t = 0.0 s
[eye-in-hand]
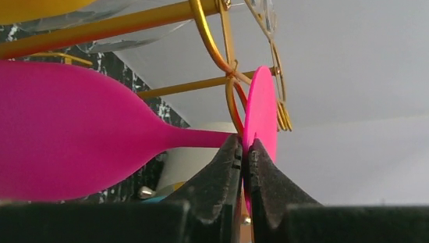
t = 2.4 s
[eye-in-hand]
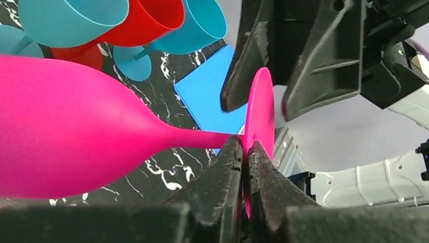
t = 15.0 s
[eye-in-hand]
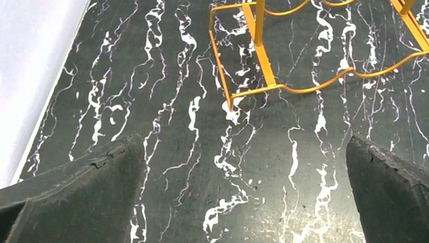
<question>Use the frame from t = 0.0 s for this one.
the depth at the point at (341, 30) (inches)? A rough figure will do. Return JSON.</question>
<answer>{"value_in": 24}</answer>
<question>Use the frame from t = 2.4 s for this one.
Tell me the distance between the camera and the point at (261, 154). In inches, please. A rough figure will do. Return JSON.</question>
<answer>{"value_in": 5}</answer>
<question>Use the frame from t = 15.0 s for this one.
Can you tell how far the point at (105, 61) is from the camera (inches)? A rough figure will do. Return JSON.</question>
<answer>{"value_in": 21}</answer>
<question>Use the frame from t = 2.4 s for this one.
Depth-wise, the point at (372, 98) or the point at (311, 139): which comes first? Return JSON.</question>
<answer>{"value": "point at (372, 98)"}</answer>
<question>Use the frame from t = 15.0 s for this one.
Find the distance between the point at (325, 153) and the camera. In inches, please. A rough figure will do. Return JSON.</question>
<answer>{"value_in": 17}</answer>
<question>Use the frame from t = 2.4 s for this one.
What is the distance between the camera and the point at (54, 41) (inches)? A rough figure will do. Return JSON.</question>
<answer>{"value_in": 14}</answer>
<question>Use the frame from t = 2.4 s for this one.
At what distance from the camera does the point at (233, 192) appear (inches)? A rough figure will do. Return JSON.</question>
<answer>{"value_in": 3}</answer>
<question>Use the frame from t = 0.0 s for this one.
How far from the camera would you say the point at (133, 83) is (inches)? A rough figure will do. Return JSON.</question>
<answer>{"value_in": 29}</answer>
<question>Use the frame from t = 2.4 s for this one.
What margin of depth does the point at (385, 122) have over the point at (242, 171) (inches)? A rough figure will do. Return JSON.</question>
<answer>{"value_in": 26}</answer>
